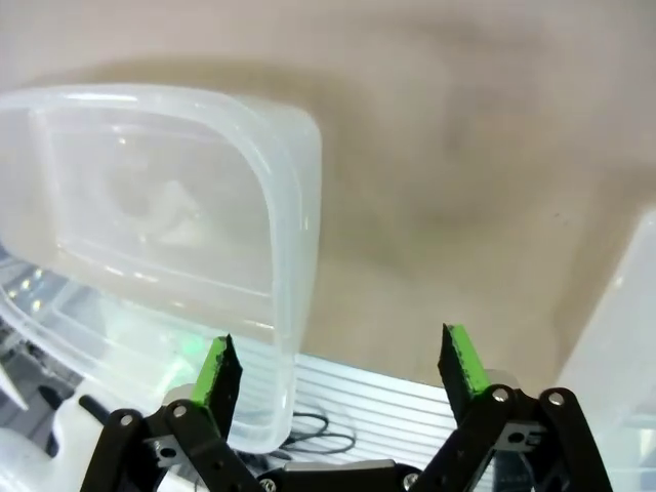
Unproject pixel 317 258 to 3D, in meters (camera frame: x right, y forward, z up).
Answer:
(-0.007, 0.243, -0.003)

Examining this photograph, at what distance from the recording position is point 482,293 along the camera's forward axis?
8.73 inches

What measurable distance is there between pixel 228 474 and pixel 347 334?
0.663 feet

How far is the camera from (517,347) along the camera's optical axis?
23.5cm

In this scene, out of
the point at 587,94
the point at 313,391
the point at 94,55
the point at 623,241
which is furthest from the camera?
the point at 313,391

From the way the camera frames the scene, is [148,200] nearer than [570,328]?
No

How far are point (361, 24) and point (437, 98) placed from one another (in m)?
0.055

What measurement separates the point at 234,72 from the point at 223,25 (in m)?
0.030

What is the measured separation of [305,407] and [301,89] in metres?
0.514

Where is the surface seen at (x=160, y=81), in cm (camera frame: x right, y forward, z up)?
(-11.1, 21.0, 11.3)

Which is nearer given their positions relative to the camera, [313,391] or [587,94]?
[587,94]

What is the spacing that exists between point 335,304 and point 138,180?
0.576ft

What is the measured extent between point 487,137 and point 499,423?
144 millimetres

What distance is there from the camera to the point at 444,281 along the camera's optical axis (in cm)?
22.6

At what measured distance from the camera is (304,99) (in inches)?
7.60

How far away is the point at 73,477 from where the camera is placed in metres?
0.344

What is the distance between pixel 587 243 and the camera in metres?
0.184

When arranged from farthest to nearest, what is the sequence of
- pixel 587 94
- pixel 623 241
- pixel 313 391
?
1. pixel 313 391
2. pixel 623 241
3. pixel 587 94

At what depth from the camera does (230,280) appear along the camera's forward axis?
277mm

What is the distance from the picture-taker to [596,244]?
182 millimetres

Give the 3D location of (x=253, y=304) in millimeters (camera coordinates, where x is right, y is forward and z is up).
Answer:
(-58, 283, -40)

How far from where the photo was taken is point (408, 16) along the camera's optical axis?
15.5cm

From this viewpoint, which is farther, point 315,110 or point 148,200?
point 148,200
